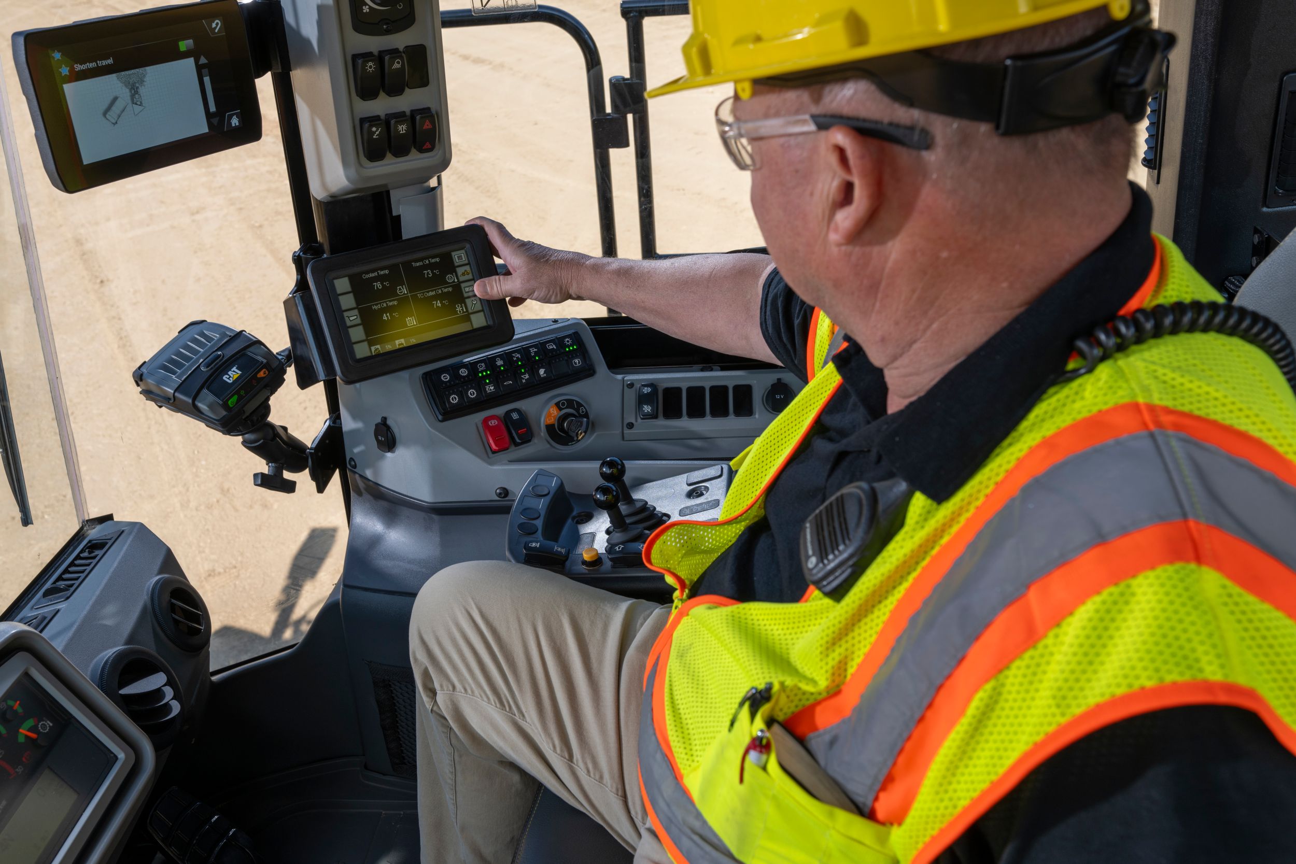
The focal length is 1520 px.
> The safety glasses is how far from the camera?
A. 0.99 m
B. 1.84 m
A
> The spot at pixel <943, 227> is how far from the camera?
A. 0.96 m
B. 0.52 m
A
> The display screen bezel at <421, 350> is how far from the camera?
A. 0.53 m
B. 2.76 m
C. 1.59 m
D. 0.92 m
C
> The spot at pixel <388, 24> is how far from the camera?
A. 1.44 m
B. 2.84 m
C. 0.73 m
D. 5.60 m
A
> The spot at pixel <503, 671> is how far from the camera?
A. 1.32 m
B. 2.72 m
A
> The spot at pixel <516, 612> is how far from the camera?
A. 1.34 m
B. 0.80 m
C. 2.23 m
A
